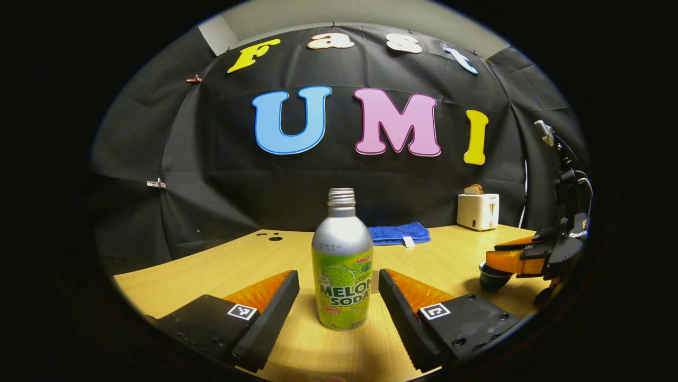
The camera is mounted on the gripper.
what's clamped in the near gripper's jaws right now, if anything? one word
Nothing

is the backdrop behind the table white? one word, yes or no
No

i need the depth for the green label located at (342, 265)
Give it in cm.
Around 13.9 centimetres.

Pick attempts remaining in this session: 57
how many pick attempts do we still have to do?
There are 57 pick attempts remaining.

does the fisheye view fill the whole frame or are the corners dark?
The corners are dark, with the view showing only inside a rounded area.

